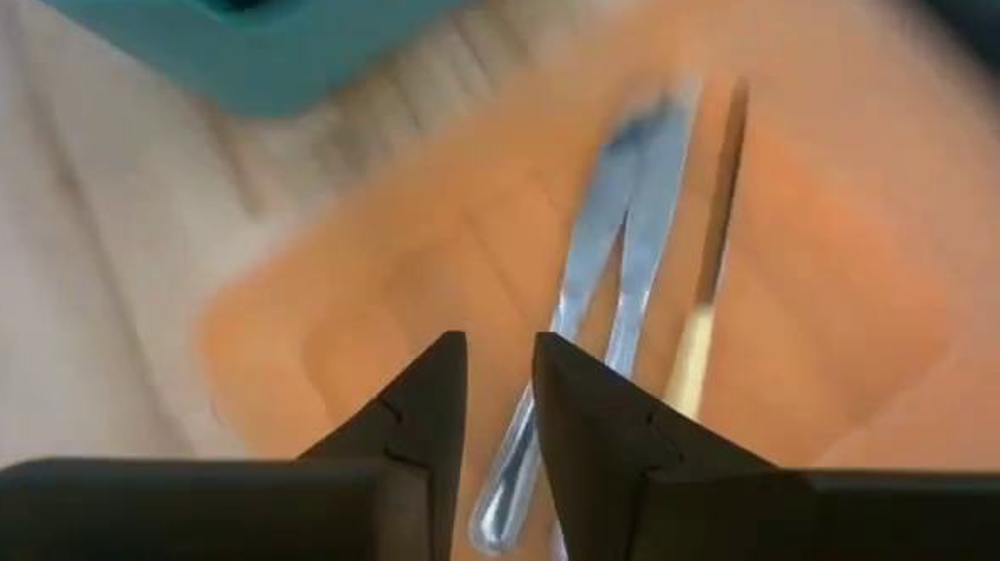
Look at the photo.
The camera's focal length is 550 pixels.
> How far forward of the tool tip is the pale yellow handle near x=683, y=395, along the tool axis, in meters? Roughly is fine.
0.09 meters along the approach axis.
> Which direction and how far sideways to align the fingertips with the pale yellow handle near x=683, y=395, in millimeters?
That's 78 millimeters to the right.
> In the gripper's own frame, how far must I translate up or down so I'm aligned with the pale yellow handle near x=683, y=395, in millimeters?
Go 68 millimeters down.
